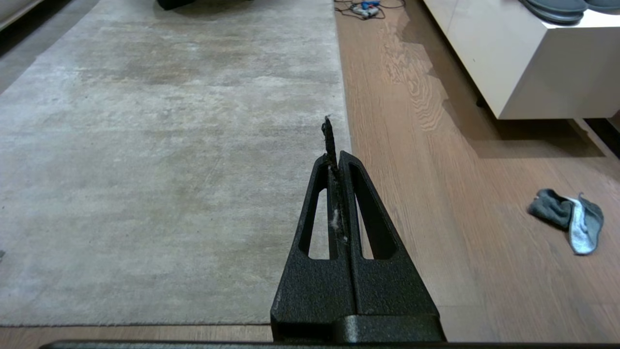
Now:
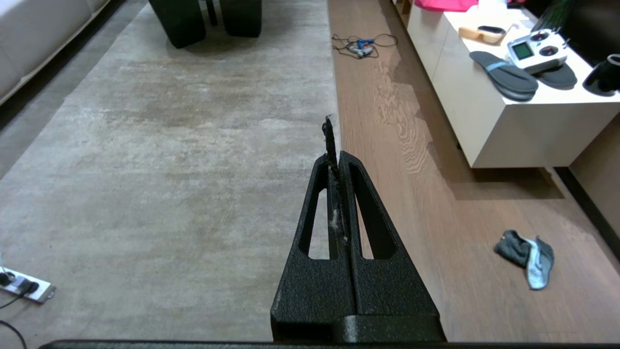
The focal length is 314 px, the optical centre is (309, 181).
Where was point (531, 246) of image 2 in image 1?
[574, 204]
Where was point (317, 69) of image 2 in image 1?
[317, 29]
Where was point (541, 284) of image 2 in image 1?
[588, 248]
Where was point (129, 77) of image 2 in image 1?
[110, 37]
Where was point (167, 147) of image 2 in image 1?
[148, 104]
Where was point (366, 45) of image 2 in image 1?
[372, 7]
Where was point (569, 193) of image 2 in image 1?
[610, 151]
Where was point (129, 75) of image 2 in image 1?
[111, 35]
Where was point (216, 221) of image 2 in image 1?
[200, 180]
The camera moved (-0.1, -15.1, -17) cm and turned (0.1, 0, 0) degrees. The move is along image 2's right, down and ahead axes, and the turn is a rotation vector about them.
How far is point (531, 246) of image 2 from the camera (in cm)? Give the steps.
In image 1: (574, 204)
Lens distortion: small
Without the rotation = (574, 204) rotated by (-0.1, 0, 0) degrees = (574, 205)
Disparity in x = 574 - 531 = 43 px
Pixels from centre = 574 - 309 = 265 px
Depth = (focal length * move right - pixels from centre * move ahead) / disparity = (314 * (-0.1) - 265 * (-17)) / 43 = (-31.4 - (-4505)) / 43 = 4473.6 / 43 = 104.0 cm
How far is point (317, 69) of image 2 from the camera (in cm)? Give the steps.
In image 1: (317, 29)
Lens distortion: small
Without the rotation = (317, 29) rotated by (-0.1, 0, 0) degrees = (317, 30)
Disparity in y = 30 - 69 = -39 px
Pixels from centre = 30 - 181 = -151 px
Depth = (focal length * move down - pixels from centre * move ahead) / disparity = (314 * (-15.1) - (-151) * (-17)) / (-39) = (-4741.4 - 2567) / (-39) = -7308.4 / (-39) = 187.4 cm
